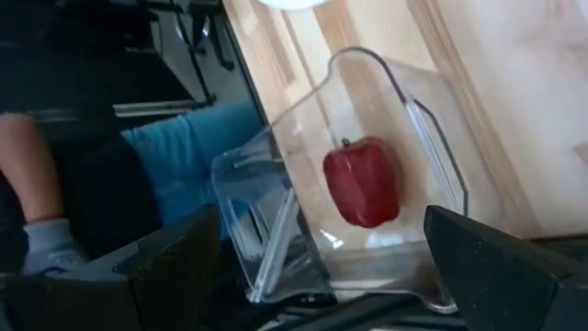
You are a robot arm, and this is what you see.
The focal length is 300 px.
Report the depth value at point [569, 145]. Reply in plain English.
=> Seen from the camera, point [569, 145] lies at a depth of 19.7 cm.
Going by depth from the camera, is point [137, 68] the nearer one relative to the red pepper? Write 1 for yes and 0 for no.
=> 0
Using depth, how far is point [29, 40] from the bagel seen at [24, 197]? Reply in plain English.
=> I don't see any bagel in this image.
